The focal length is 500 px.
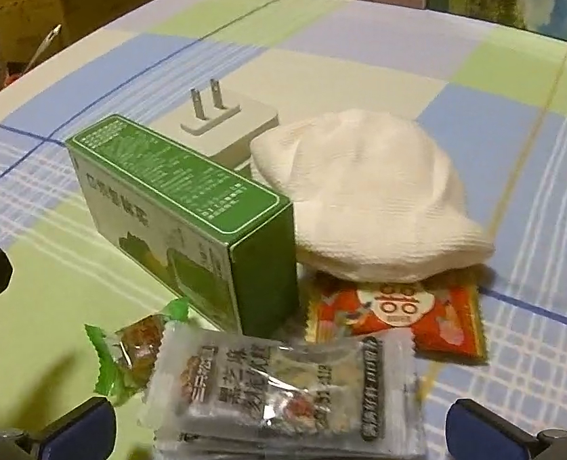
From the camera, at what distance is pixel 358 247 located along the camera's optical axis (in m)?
0.18

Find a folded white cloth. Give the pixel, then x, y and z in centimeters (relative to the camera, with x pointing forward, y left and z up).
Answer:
(368, 196), at (19.0, -3.2, 1.3)

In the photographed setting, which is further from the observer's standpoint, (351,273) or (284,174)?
(284,174)

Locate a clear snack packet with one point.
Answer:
(283, 399)

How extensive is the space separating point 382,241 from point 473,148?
0.418ft

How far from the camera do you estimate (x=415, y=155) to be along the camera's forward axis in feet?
0.66

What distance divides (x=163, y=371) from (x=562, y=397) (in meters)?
0.14

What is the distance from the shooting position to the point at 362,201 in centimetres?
19.0

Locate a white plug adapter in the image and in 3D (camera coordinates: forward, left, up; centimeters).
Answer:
(225, 125), at (25.3, 2.9, 5.3)

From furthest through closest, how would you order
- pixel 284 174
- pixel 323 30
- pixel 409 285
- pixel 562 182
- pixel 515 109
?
1. pixel 323 30
2. pixel 515 109
3. pixel 562 182
4. pixel 284 174
5. pixel 409 285

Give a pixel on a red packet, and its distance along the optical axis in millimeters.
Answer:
(398, 318), 177 millimeters

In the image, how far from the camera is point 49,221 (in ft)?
0.84

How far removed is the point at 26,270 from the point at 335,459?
173mm

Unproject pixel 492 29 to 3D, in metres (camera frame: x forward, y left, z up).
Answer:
(0.407, -0.186, 0.185)

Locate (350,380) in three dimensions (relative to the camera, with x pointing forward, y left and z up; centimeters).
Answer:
(15.0, -2.1, -4.6)

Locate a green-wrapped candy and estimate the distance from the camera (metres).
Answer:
[131, 348], 0.175 metres

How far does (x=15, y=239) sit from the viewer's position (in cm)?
24.8

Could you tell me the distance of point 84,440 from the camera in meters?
0.10

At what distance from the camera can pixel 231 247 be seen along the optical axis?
0.507ft

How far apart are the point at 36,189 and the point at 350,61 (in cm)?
23.5

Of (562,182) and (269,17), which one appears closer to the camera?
(562,182)

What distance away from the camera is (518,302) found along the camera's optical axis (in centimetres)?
19.2
